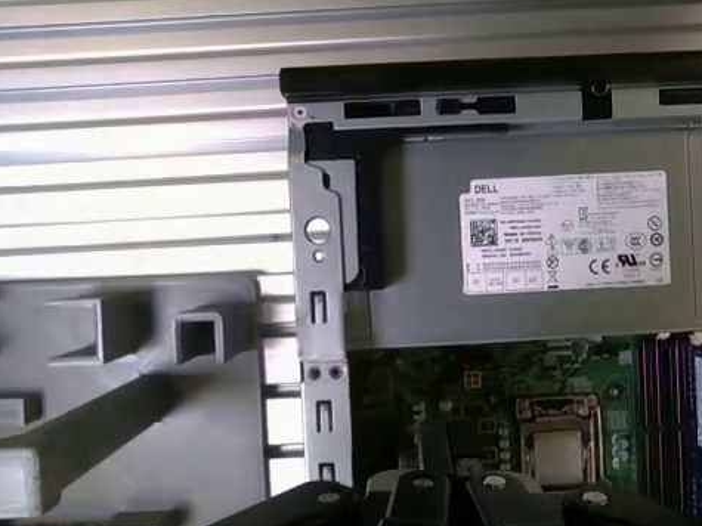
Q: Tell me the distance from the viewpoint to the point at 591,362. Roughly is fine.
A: It's roughly 0.35 m from the lens.
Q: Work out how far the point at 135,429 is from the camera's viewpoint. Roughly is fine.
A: Roughly 0.35 m.
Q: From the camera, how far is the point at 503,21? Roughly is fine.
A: Roughly 0.36 m from the viewpoint.
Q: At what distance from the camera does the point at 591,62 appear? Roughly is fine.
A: Its depth is about 0.20 m.
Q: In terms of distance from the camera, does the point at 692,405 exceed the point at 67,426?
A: Yes.
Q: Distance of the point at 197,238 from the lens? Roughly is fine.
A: The depth is 0.38 m.
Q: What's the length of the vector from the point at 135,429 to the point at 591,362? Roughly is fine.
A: I'd say 0.28 m.
